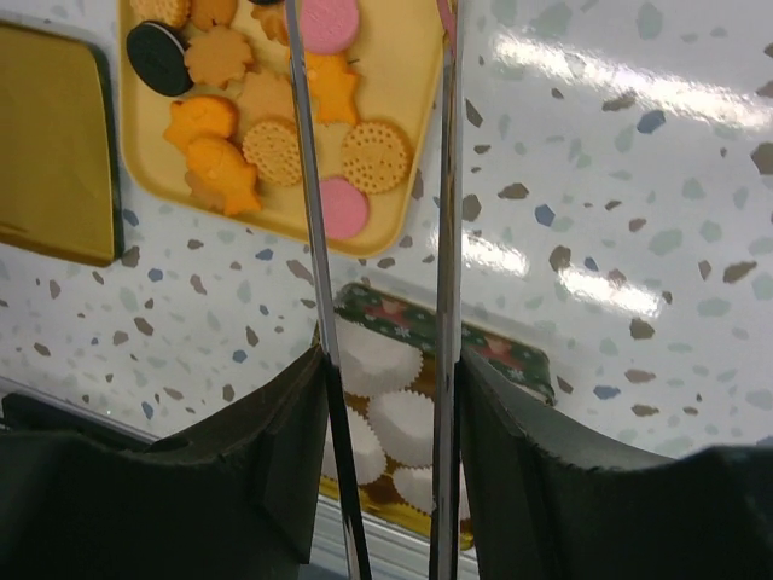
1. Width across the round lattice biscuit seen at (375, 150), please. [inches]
1.8 inches
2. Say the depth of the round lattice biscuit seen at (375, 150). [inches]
12.2 inches
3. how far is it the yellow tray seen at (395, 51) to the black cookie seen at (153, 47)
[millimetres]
157 millimetres
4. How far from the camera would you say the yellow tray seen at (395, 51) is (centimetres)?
29.6 centimetres
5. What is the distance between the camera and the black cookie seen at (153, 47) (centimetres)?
30.4 centimetres
